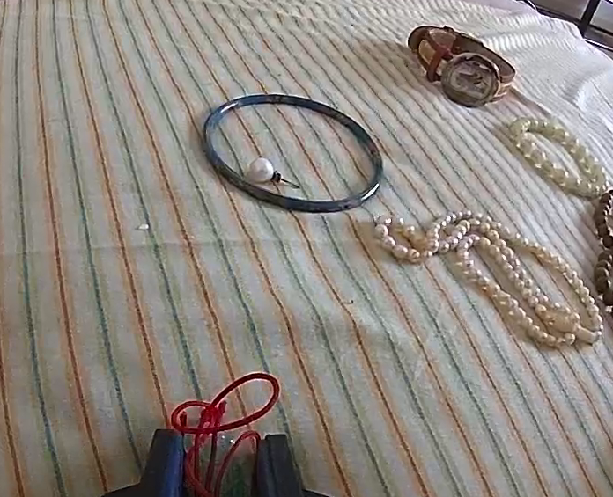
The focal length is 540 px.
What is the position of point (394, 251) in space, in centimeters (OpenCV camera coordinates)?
(2.9, 0.0, 17.9)

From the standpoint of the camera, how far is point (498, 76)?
275mm

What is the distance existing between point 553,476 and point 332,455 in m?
0.069

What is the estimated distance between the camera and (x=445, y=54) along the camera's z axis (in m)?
0.276

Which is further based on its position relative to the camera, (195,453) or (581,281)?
(581,281)

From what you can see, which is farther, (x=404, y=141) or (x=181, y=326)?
(x=404, y=141)

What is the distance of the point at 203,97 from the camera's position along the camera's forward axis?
0.218 m

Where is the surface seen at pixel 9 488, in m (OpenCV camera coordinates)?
(-0.064, 0.052, 0.097)

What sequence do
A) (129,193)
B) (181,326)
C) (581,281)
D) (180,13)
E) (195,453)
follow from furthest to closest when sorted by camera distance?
1. (180,13)
2. (581,281)
3. (129,193)
4. (181,326)
5. (195,453)

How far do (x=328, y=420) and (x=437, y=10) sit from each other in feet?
1.206

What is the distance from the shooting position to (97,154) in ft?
0.579

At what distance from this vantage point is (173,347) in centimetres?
13.3

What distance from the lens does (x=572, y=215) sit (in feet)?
0.780

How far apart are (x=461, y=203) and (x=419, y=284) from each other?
5.6 cm

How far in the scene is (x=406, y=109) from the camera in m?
0.253

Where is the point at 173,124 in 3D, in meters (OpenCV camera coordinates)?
(-0.049, -0.048, 0.199)

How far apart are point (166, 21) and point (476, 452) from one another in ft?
0.815

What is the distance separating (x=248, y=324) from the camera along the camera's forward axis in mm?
144

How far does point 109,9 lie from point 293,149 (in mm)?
150

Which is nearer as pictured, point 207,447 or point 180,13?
point 207,447

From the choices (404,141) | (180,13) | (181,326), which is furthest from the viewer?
(180,13)

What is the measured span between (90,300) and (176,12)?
0.664ft

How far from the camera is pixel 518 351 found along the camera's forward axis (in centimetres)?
16.6
